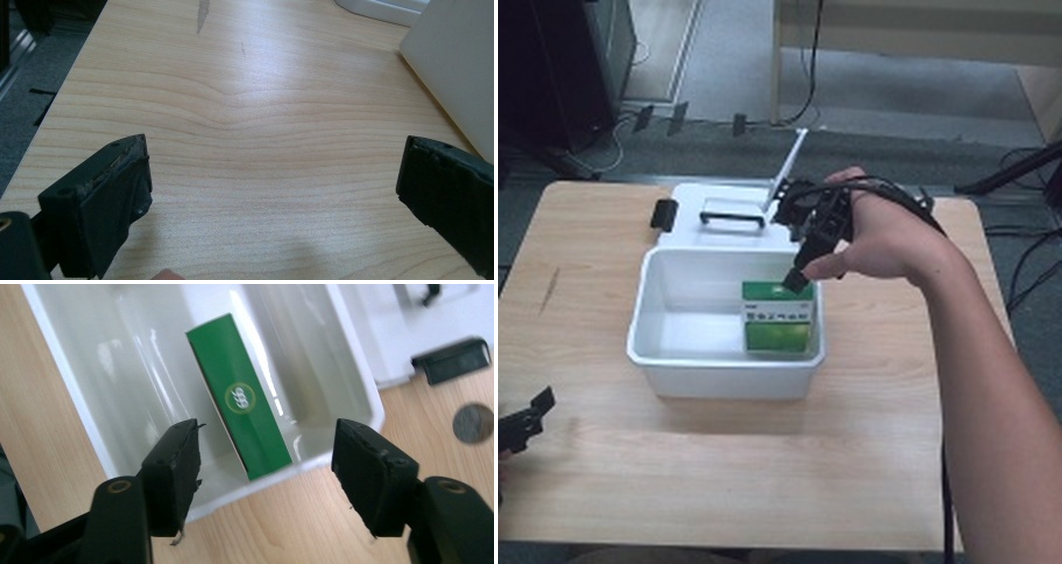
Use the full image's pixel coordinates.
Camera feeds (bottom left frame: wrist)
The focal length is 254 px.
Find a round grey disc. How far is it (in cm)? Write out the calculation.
Pixel: (474, 423)
Edge pixels: (472, 402), (472, 444)
Span in pixels = 444 - 402 = 42 px
Actual span ≈ 4.8 cm
Depth = focal length · actual span / span in pixels = 254 · 4.8 / 42 = 29.0 cm
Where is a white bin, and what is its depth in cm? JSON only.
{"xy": [140, 372], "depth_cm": 27.7}
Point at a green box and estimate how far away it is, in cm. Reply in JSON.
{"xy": [241, 395], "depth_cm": 13.9}
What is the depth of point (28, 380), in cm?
28.1
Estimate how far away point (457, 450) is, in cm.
29.0
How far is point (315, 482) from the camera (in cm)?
29.0
